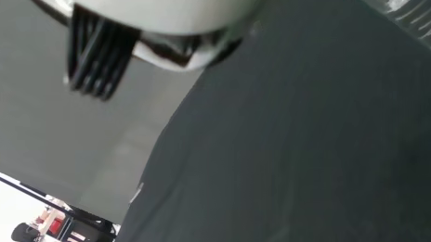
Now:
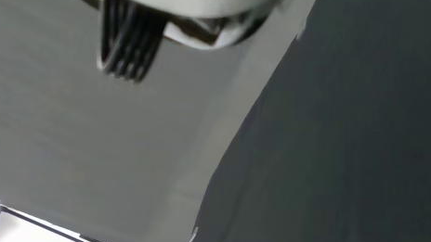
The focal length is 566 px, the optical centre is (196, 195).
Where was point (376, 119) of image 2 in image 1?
[319, 93]
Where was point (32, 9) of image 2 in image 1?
out of view
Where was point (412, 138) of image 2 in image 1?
[348, 115]
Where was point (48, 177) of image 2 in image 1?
out of view
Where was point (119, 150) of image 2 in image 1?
[68, 99]
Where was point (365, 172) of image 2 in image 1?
[304, 143]
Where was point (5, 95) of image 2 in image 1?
out of view
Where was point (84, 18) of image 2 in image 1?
out of view
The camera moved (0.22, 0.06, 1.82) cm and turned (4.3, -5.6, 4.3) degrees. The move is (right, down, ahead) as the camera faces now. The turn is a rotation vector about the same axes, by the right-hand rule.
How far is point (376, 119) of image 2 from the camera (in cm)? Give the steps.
In image 1: (319, 93)
Lens distortion: small
With the camera's turn undone = (319, 93) rotated by (-4.3, 5.6, -4.3) degrees = (370, 123)
Disparity in x = 370 - 376 = -6 px, too small to triangulate
Estimated depth ≈ 33.3 cm
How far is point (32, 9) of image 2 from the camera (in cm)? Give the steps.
In image 1: out of view, so can't triangulate
Estimated depth ≈ 98.3 cm
